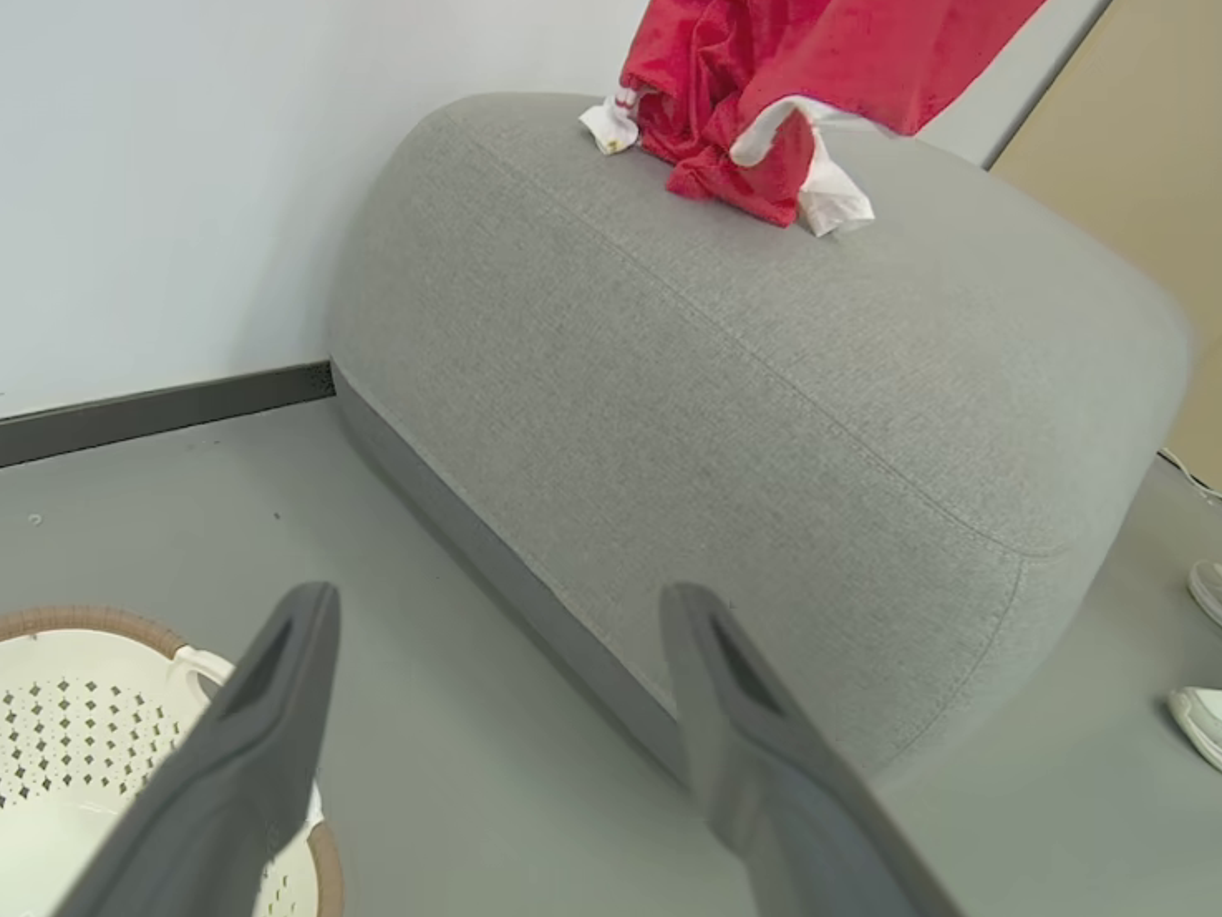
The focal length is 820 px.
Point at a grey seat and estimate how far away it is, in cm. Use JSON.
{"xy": [675, 393], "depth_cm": 47.6}
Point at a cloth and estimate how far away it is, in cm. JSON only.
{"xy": [853, 29], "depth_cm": 41.1}
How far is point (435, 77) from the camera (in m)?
0.638
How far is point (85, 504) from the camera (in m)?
0.627
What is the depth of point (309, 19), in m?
0.537
